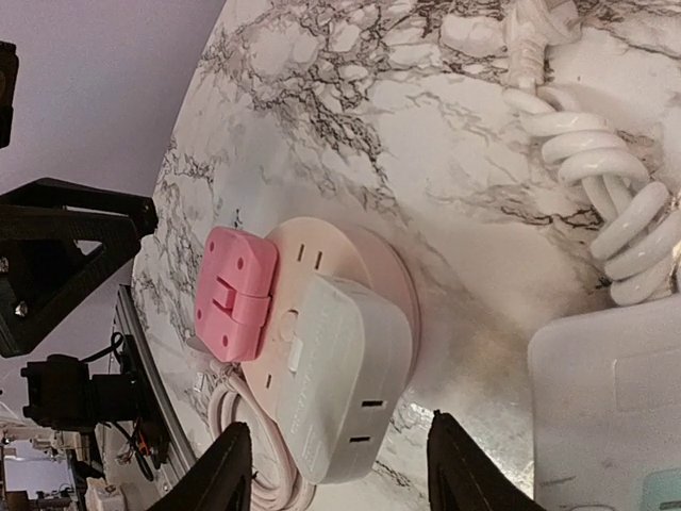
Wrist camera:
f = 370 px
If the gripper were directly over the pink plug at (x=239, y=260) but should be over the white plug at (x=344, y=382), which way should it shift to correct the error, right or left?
right
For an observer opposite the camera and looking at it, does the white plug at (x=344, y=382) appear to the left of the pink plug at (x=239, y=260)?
yes
